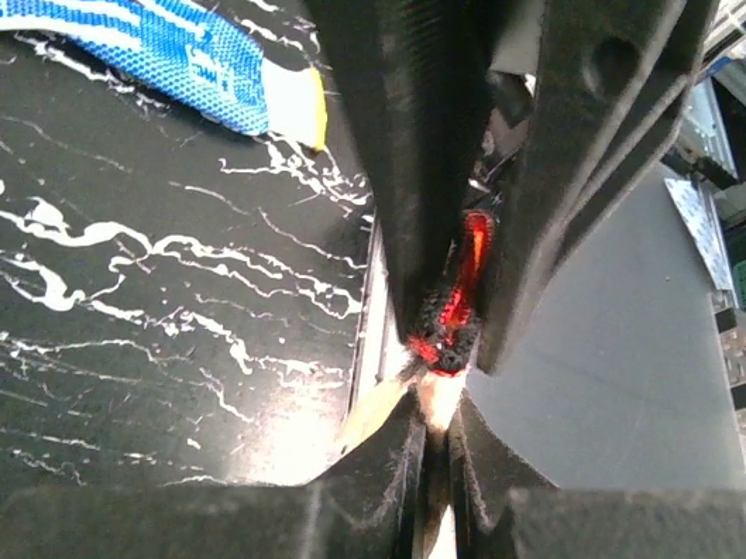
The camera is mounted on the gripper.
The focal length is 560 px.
> Which way should I jog the tool to line it up with the glove @ (155, 34), left or right?
left
> Distance from the jaw tips to the glove @ (155, 34) along the approach axis? In millimeters, please.
314
